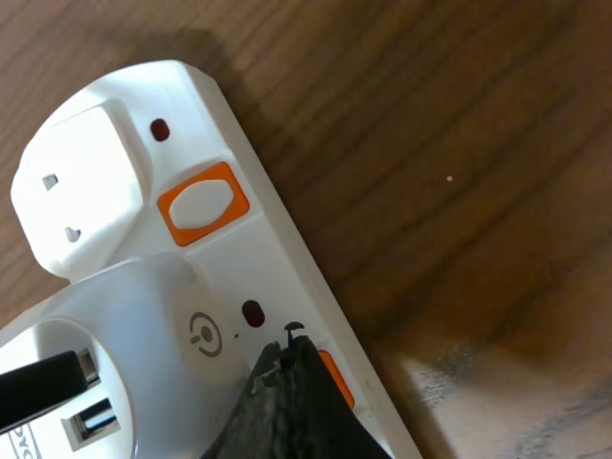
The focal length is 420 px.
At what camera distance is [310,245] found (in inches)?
4.76

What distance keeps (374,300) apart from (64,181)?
9.4 cm

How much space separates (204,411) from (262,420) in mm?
17

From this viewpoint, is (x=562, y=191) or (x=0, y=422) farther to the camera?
(x=562, y=191)

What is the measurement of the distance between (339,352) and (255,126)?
69mm

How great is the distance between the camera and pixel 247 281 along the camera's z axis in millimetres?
103

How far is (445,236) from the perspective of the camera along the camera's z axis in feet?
0.358

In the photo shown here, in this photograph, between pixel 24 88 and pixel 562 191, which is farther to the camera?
pixel 24 88

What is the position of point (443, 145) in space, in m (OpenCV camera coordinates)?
(0.034, -0.021, 0.108)

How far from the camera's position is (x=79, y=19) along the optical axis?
14.7 centimetres

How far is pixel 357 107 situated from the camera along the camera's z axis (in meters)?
0.115

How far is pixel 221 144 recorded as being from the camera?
0.107 meters

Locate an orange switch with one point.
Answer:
(339,380)

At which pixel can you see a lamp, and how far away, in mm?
[161, 128], 107 mm

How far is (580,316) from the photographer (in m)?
0.100

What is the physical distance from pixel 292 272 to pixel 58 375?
55mm

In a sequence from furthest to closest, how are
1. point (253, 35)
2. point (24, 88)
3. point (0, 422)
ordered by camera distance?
point (24, 88)
point (253, 35)
point (0, 422)

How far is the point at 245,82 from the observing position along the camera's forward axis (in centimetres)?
12.5

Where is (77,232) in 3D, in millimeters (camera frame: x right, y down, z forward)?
(-66, 1, 113)
